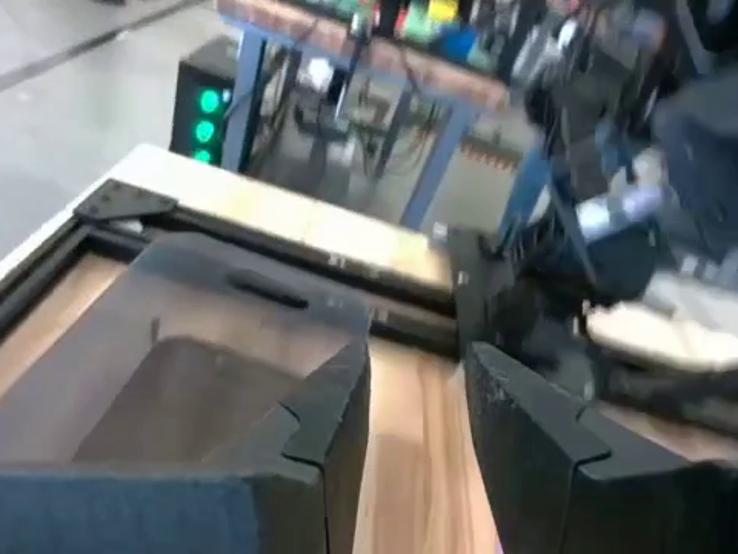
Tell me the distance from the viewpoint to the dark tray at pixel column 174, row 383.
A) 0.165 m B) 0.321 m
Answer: B
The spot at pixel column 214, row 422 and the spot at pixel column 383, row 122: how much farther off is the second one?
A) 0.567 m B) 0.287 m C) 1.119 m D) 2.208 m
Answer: D
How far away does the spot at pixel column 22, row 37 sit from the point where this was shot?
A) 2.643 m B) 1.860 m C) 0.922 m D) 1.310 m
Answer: A
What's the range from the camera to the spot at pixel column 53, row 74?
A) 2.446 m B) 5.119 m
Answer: A
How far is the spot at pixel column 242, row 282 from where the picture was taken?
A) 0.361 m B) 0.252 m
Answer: A
